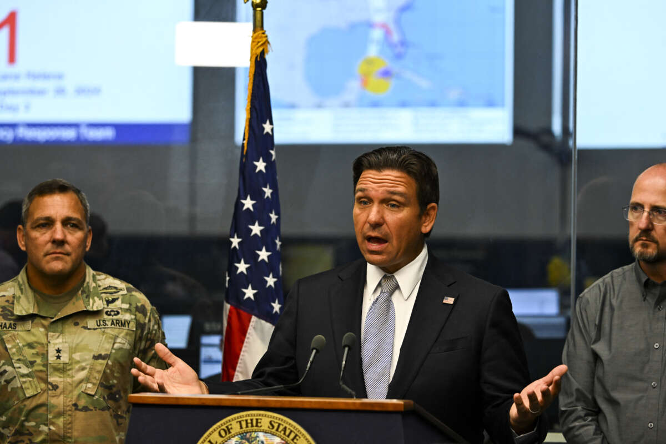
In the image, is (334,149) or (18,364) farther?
(334,149)

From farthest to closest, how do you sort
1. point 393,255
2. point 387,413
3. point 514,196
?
point 514,196 > point 393,255 > point 387,413

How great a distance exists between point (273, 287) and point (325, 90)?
6.37 ft

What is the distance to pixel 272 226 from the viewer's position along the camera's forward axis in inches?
340

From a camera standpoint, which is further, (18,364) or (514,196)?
(514,196)

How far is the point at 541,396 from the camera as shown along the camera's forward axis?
4785 mm

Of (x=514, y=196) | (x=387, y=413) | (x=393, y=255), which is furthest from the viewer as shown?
(x=514, y=196)

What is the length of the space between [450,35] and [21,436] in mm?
4308

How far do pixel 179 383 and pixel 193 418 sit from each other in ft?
3.21

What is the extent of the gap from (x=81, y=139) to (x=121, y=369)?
3305mm

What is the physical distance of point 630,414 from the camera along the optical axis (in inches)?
245

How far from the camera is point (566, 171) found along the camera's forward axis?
9836mm

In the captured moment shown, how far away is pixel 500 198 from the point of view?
389 inches

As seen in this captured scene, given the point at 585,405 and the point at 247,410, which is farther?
the point at 585,405

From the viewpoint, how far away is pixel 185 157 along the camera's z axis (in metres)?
10.1

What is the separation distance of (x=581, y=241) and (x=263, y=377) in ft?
13.8

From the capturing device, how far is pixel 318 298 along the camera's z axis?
6.25 metres

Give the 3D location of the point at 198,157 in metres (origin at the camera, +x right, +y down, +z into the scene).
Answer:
(-0.83, -0.39, 10.11)

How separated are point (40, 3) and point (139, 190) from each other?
133 cm

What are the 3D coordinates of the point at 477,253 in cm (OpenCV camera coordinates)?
(87, 19, 991)

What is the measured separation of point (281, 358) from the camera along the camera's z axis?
6113mm

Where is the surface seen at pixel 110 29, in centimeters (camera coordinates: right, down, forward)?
(-138, -120, 1019)

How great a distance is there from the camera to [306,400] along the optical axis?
13.8 feet
